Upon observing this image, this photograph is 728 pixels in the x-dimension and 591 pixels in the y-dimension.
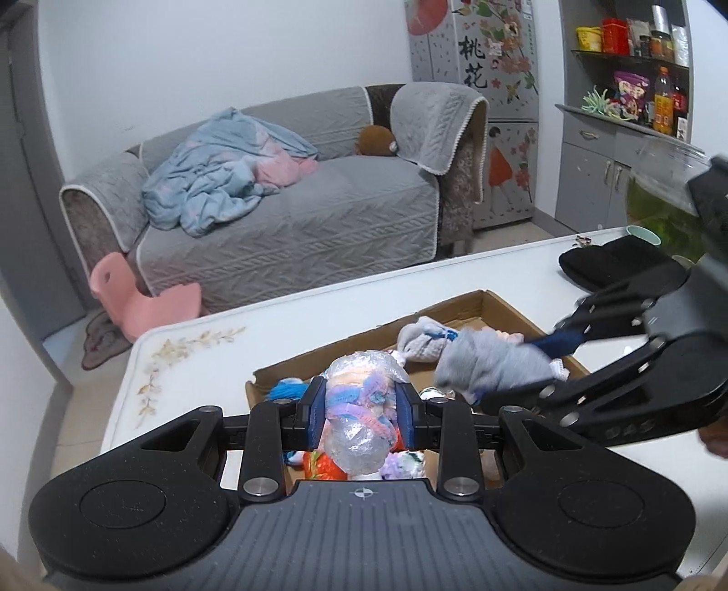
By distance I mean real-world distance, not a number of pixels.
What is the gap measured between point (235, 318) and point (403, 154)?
1.198 metres

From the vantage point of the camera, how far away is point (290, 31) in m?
1.239

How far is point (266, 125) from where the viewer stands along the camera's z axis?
4.531ft

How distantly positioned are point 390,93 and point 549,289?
1.424 m

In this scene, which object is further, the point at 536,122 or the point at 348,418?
the point at 536,122

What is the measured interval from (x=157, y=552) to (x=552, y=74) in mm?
1871

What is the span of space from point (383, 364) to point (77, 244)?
1325 mm

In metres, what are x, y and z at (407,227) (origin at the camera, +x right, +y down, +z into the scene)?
(0.166, -0.304, 1.260)

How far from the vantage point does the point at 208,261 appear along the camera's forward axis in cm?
110.1

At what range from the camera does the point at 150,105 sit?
1.221 m

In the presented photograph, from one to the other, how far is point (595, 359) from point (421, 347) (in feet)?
0.807

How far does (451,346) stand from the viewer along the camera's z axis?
0.651ft

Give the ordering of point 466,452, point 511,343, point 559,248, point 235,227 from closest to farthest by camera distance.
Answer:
point 466,452, point 511,343, point 559,248, point 235,227

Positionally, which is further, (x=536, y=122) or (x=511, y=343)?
(x=536, y=122)

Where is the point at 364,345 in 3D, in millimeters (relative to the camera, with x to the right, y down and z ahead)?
(1, 44, 402)

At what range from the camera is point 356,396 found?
13.8 cm

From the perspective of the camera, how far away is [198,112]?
1335 millimetres

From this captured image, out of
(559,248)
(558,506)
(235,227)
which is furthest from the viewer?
(235,227)

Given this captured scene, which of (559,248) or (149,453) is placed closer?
(149,453)

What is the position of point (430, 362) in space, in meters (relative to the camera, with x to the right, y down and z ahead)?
(0.078, 0.063, 0.390)

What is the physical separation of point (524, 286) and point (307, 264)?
2.821 ft

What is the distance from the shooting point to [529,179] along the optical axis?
1.557 meters

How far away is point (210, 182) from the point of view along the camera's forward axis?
3.644 feet
